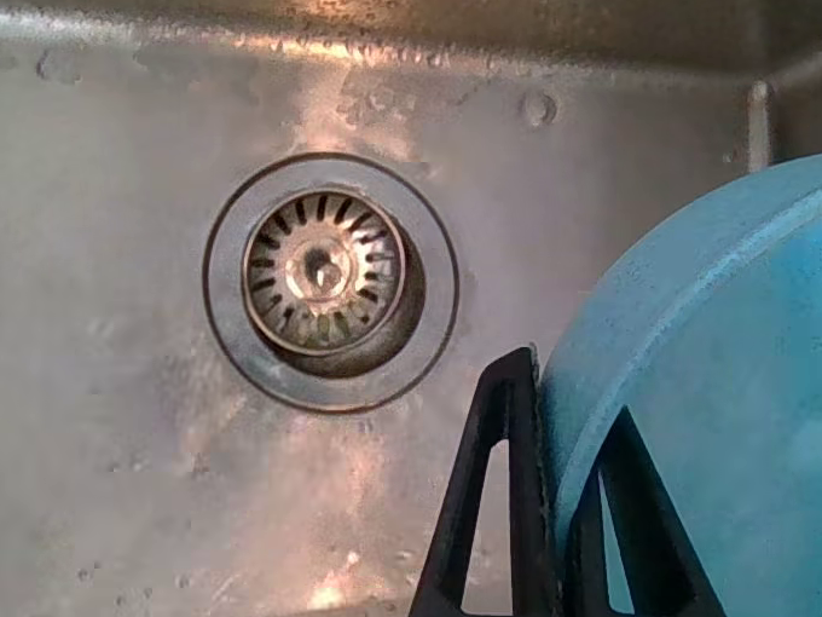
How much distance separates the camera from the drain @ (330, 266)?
About 351 mm
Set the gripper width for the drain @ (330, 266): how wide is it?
About 113 mm
